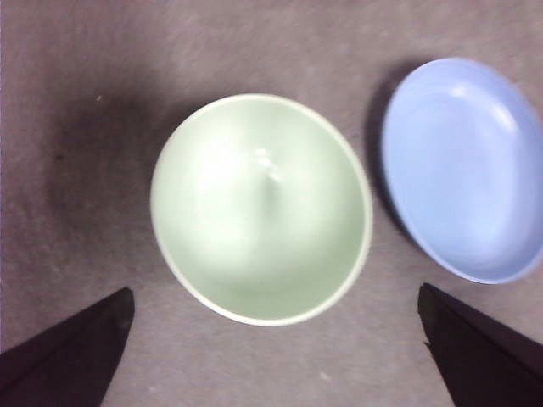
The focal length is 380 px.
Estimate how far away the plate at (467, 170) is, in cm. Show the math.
Real size ≈ 19.6 cm
Edge pixels: (461, 58), (461, 276)
Apparent size = 276 − 58 = 218 px
Depth = focal length × real size / apparent size = 380 × 19.6 / 218 = 34.2 cm
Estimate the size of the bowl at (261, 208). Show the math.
Real size ≈ 13.7 cm
Edge pixels: (260, 94), (260, 325)
Apparent size = 325 − 94 = 231 px
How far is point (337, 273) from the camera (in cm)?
24.6
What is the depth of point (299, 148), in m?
0.27
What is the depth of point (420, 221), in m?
0.32
